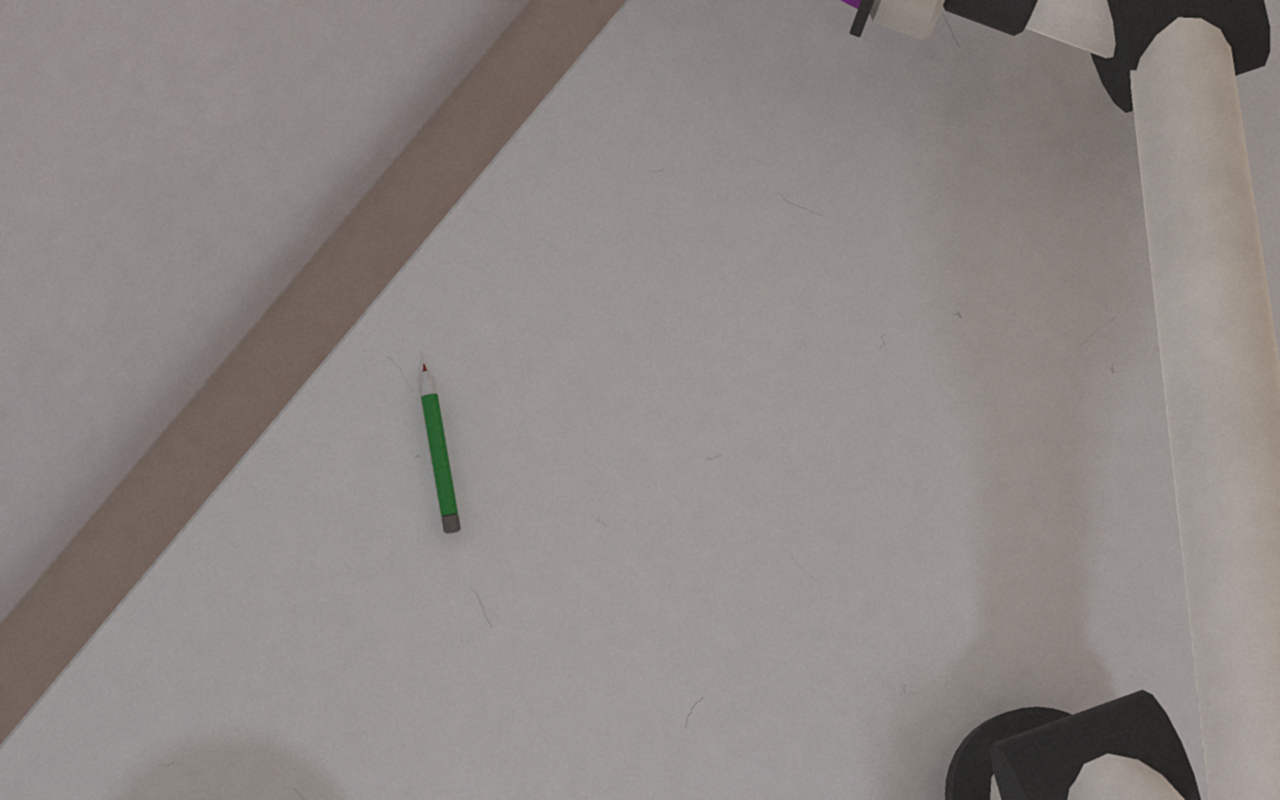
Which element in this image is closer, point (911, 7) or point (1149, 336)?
point (911, 7)

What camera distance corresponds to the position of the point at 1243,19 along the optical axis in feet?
3.63

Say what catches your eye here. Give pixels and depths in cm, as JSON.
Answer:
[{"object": "pen", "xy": [439, 456], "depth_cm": 116.3}]

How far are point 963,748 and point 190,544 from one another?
15.71 inches

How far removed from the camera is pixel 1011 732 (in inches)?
43.85

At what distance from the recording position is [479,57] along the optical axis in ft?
4.09

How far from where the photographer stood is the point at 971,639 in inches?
45.55

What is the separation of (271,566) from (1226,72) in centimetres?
52.6

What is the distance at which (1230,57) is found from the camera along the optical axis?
3.616ft

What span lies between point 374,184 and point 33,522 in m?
0.26

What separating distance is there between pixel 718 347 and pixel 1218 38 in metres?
0.29

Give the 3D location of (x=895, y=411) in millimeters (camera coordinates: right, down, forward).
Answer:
(131, 6, 1179)

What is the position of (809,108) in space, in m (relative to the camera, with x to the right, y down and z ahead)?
(0.089, -0.153, 1.209)

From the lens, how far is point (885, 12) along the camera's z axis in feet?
3.68

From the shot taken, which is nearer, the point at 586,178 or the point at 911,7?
the point at 911,7

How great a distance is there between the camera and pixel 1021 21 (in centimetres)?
112.1

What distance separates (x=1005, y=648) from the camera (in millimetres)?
1156

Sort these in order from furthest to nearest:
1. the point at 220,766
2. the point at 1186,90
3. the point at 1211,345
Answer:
1. the point at 220,766
2. the point at 1186,90
3. the point at 1211,345
